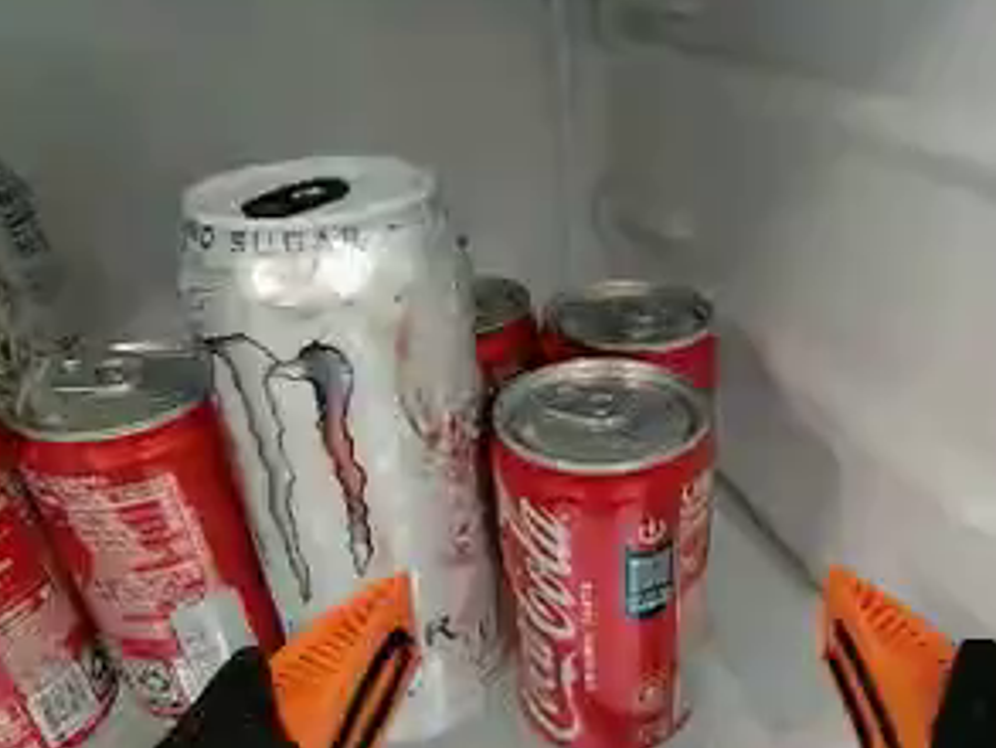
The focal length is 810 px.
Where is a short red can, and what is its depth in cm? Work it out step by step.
Pixel: (603, 440)
Edges: (504, 555), (701, 555)
Apparent size = 701 - 504 = 197 px
Real size ≈ 5.0 cm
Distance from the camera = focal length · real size / apparent size = 810 · 5.0 / 197 = 20.6 cm
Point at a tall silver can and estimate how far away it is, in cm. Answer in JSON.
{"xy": [324, 280], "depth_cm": 17.0}
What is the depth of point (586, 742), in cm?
22.9
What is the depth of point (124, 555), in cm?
21.2
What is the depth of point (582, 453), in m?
0.190
